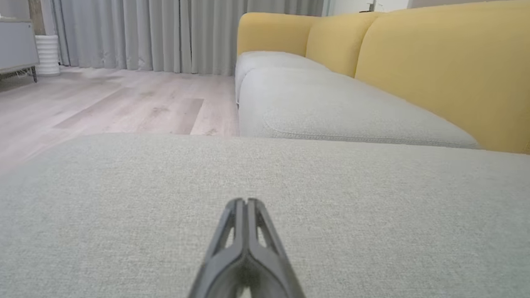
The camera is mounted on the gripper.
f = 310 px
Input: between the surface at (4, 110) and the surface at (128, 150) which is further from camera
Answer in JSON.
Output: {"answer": "surface at (4, 110)"}
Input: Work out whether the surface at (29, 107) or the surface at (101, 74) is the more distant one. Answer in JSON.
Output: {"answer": "surface at (101, 74)"}
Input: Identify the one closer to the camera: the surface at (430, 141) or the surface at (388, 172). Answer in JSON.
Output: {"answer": "surface at (388, 172)"}
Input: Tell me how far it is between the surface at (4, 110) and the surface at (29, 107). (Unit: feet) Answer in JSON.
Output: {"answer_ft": 0.4}
